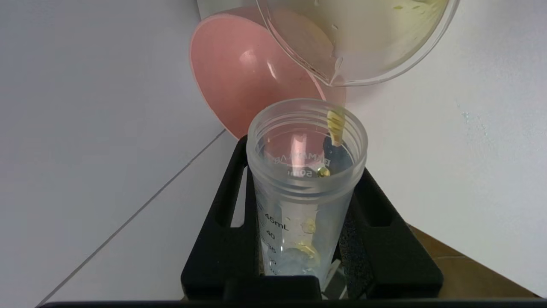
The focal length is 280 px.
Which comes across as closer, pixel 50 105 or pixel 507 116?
pixel 507 116

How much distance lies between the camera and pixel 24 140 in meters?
0.23

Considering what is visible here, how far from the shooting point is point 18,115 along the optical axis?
0.22 meters

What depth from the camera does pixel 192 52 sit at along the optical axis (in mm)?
240

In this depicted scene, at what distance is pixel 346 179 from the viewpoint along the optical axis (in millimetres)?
83

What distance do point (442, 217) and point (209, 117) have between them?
13.22 inches

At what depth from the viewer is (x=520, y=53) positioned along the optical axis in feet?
0.56

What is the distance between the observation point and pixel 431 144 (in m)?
0.26

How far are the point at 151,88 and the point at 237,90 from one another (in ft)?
0.33

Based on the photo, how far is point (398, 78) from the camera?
0.23 metres

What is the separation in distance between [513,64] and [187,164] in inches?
15.34

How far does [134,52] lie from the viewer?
276mm

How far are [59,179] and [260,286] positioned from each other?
0.964 ft

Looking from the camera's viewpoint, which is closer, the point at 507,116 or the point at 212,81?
the point at 507,116

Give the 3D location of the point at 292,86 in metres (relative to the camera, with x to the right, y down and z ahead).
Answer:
(0.023, -0.069, 0.292)

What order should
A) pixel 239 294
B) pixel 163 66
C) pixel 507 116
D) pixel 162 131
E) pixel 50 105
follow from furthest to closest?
pixel 162 131
pixel 163 66
pixel 50 105
pixel 507 116
pixel 239 294

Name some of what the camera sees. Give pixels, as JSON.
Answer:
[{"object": "clear graduated yellow-pigment test tube", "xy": [305, 179]}]

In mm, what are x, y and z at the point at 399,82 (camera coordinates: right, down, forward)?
(110, -59, 234)
